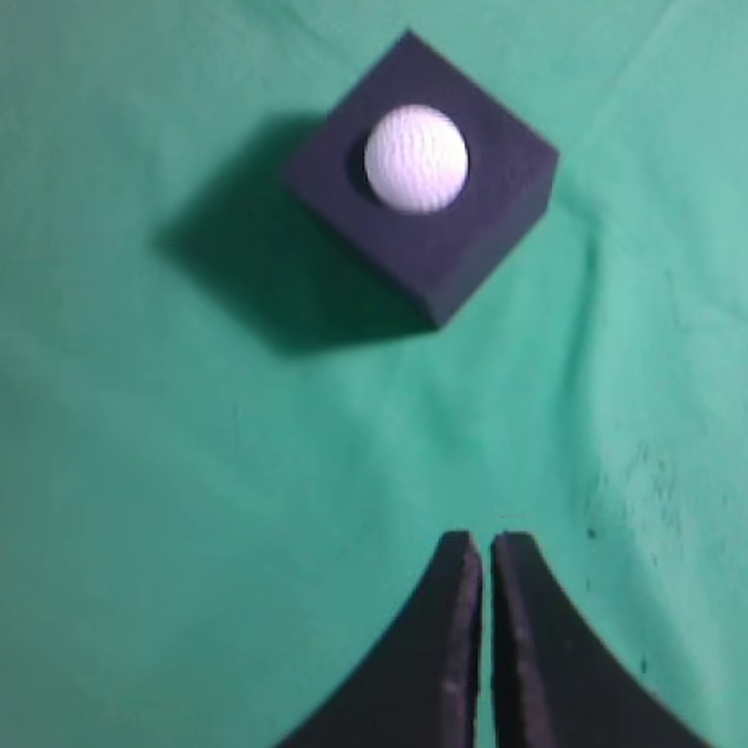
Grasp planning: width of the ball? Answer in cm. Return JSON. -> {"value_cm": 3.9}
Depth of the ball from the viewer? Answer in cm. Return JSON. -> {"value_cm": 30.2}
